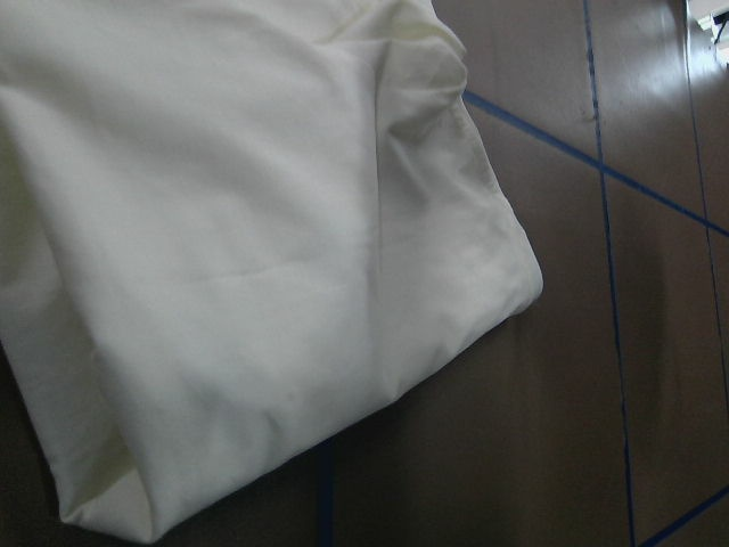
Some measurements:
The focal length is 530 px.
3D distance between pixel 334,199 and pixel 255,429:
5 inches.
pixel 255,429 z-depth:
9 inches.
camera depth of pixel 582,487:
18 inches.
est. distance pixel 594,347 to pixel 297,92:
15 inches.
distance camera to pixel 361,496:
12 inches.
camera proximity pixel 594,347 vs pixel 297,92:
Pixel 297,92.
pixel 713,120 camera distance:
38 inches.
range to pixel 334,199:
12 inches.
